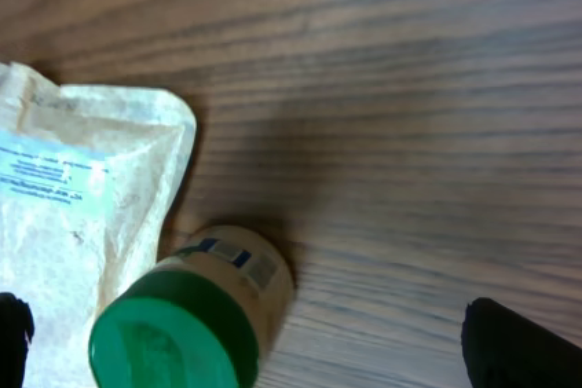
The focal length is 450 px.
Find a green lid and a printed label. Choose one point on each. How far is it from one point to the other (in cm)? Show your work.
Green lid: at (174, 346), depth ~ 16.3 cm
Printed label: at (33, 169), depth ~ 22.9 cm
Gap in the image plane ~ 10.5 cm
Depth gap = 22.9 - 16.3 = 6.6 cm
Total distance = sqrt(gap in the image plane**2 + depth gap**2) = sqrt(10.5**2 + 6.6**2) = 12.4 cm
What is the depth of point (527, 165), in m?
0.190
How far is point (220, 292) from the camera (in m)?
0.175
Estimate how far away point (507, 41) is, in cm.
18.4
